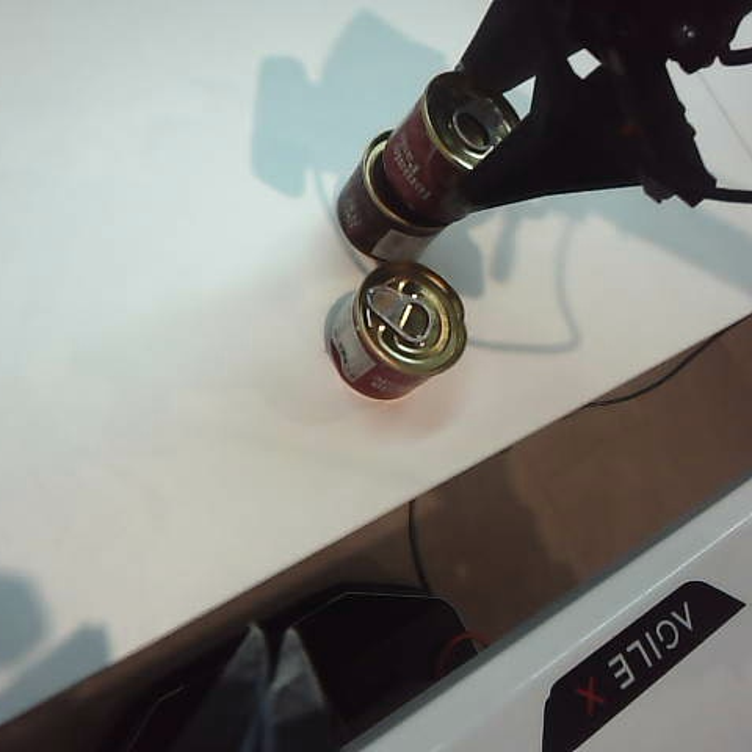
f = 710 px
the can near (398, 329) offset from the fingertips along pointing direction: 21 centimeters
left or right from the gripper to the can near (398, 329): right
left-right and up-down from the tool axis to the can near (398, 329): 3 centimeters to the right; 5 centimeters down
